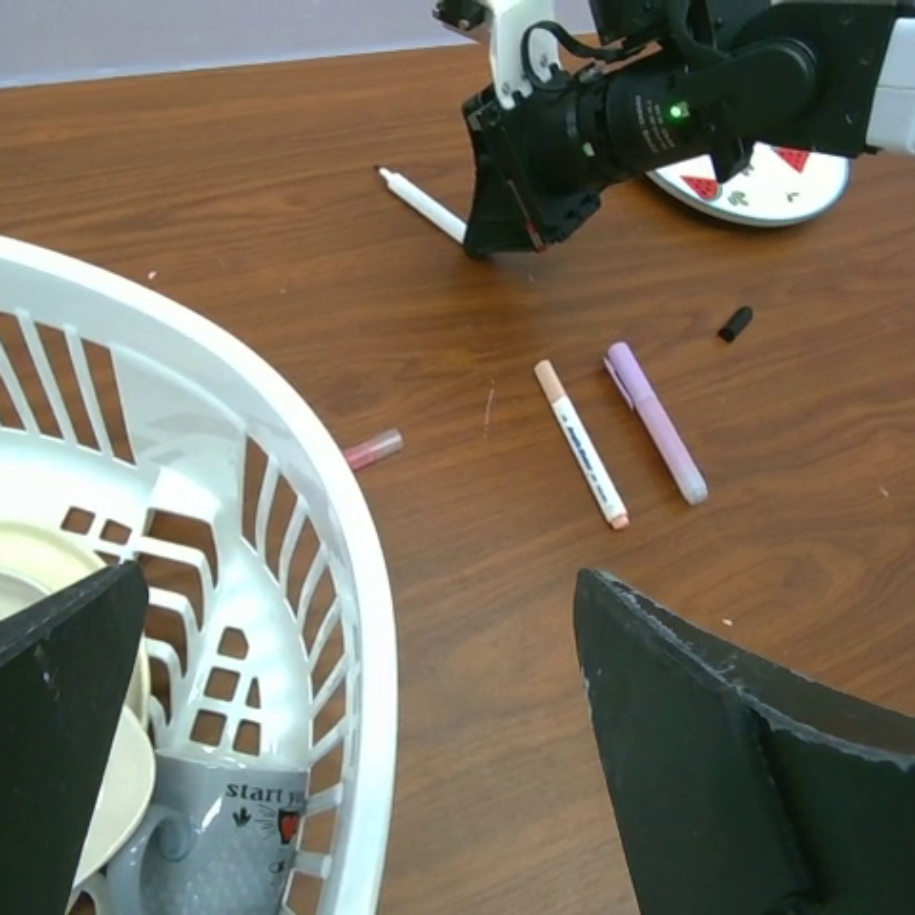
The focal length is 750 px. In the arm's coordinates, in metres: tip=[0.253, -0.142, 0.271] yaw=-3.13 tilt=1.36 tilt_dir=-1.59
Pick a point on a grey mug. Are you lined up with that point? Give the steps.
Grey mug: pixel (223, 839)
Going straight down, the gripper lands at: (321, 749)
Offset right in the image ≈ -0.036 m
Offset up in the image ≈ -0.038 m
Image right, in the arm's axes = (cos(yaw), sin(yaw)) = (cos(-3.13), sin(-3.13)) = (-1.000, -0.012)
Image up, in the arm's axes = (-sin(yaw), cos(yaw)) = (0.012, -1.000)
Move = offset right × image right + offset up × image up = -0.036 × (-1.000, -0.012) + (-0.038) × (0.012, -1.000) = (0.036, 0.038) m
New position = tip + move = (0.253, -0.142) + (0.036, 0.038) = (0.289, -0.104) m
Distance to move = √(0.036² + 0.038²) = 0.052 m
Lined up (within 0.02 m)? 0.052 ≥ 0.02, so no
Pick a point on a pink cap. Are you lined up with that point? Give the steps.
Pink cap: pixel (370, 452)
Going straight down, the gripper lands at: (321, 749)
Offset right in the image ≈ 0.024 m
Offset up in the image ≈ 0.176 m
Image right, in the arm's axes = (cos(yaw), sin(yaw)) = (cos(-3.13), sin(-3.13)) = (-1.000, -0.012)
Image up, in the arm's axes = (-sin(yaw), cos(yaw)) = (0.012, -1.000)
Move = offset right × image right + offset up × image up = 0.024 × (-1.000, -0.012) + 0.176 × (0.012, -1.000) = (-0.022, -0.176) m
New position = tip + move = (0.253, -0.142) + (-0.022, -0.176) = (0.231, -0.318) m
Distance to move = √((-0.022)² + (-0.176)²) = 0.177 m
Lined up (within 0.02 m)? 0.177 ≥ 0.02, so no
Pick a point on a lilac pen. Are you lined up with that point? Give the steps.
Lilac pen: pixel (652, 422)
Going straight down, the gripper lands at: (321, 749)
Offset right in the image ≈ 0.204 m
Offset up in the image ≈ 0.206 m
Image right, in the arm's axes = (cos(yaw), sin(yaw)) = (cos(-3.13), sin(-3.13)) = (-1.000, -0.012)
Image up, in the arm's axes = (-sin(yaw), cos(yaw)) = (0.012, -1.000)
Move = offset right × image right + offset up × image up = 0.204 × (-1.000, -0.012) + 0.206 × (0.012, -1.000) = (-0.202, -0.208) m
New position = tip + move = (0.253, -0.142) + (-0.202, -0.208) = (0.051, -0.350) m
Distance to move = √((-0.202)² + (-0.208)²) = 0.290 m
Lined up (within 0.02 m)? 0.290 ≥ 0.02, so no
